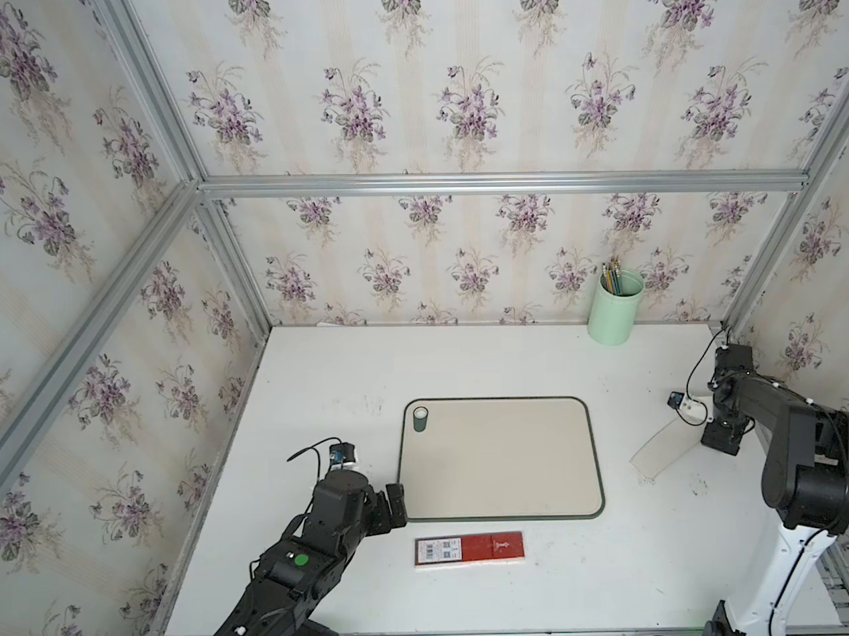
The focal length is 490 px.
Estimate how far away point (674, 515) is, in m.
0.92
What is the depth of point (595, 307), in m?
1.16
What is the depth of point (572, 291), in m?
1.21
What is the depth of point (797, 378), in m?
1.05
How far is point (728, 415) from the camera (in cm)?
84.4
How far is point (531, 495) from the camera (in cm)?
94.6
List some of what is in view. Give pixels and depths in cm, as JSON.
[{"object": "green pencil cup", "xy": [611, 320], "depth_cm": 114.4}, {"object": "pencils in cup", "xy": [610, 278], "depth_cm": 111.0}]
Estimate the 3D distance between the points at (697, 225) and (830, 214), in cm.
23.9
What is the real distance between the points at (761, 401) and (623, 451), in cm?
34.8
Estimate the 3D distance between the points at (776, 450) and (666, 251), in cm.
67.0
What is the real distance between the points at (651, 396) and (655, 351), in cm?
20.7
